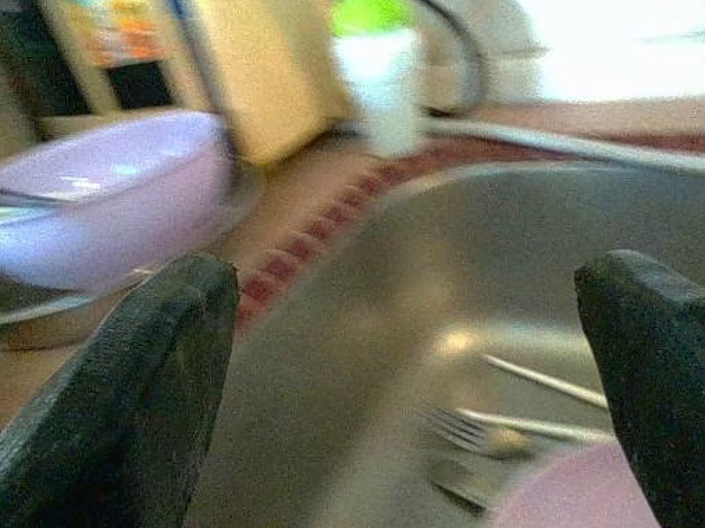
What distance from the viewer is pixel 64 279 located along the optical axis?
0.259 m

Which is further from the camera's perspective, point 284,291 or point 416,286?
point 416,286

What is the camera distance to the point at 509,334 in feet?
1.302

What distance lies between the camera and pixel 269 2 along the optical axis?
0.348m

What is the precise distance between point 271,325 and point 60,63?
26.3cm

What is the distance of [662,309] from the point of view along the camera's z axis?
0.075 metres

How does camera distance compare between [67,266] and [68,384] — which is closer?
[68,384]

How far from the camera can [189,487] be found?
0.080 meters

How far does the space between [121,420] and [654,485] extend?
0.232 feet

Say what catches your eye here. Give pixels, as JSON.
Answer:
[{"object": "purple bowl", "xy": [574, 518]}]

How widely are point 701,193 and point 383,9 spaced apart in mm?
209

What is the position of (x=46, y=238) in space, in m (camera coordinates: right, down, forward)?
(-0.133, -0.011, 0.245)

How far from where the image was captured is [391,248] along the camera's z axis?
0.361 m

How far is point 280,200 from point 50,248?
14.3 centimetres

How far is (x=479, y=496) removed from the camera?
0.324 meters

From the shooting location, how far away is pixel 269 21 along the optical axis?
1.146 feet

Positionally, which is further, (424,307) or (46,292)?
(424,307)

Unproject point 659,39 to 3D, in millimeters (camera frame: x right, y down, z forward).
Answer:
(199, -145, 348)
